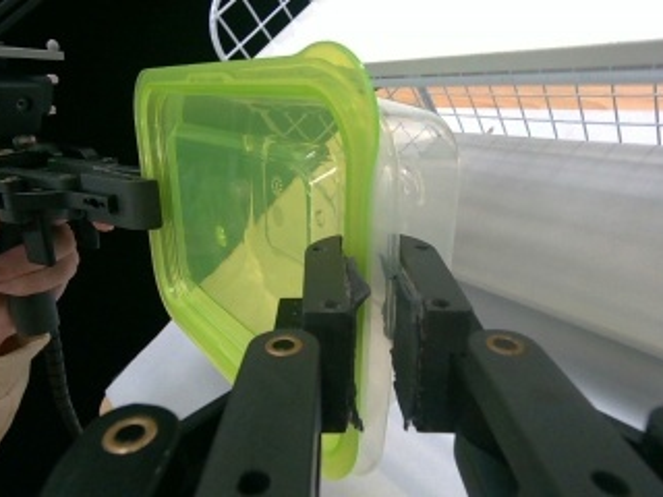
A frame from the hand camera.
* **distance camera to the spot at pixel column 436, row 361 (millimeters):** 74
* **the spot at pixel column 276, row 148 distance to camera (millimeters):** 168
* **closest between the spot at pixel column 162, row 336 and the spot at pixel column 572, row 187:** spot at pixel column 572, row 187
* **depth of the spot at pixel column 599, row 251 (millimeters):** 305
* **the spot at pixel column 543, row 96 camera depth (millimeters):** 420
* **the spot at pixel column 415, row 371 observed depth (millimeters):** 75
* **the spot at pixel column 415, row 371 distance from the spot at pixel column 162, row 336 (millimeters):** 518
